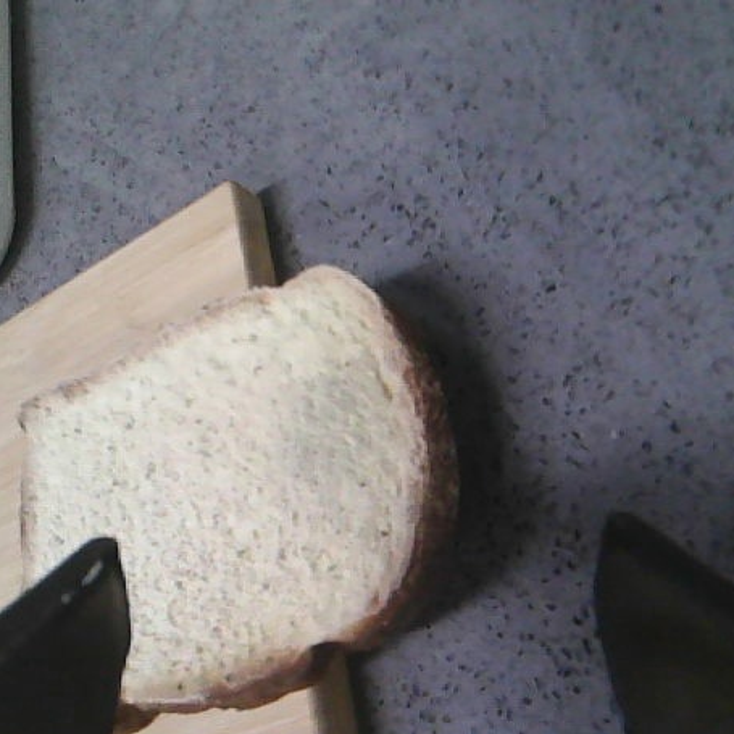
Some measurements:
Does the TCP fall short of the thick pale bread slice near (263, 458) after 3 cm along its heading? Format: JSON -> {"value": true}
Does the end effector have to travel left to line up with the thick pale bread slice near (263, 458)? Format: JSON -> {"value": true}
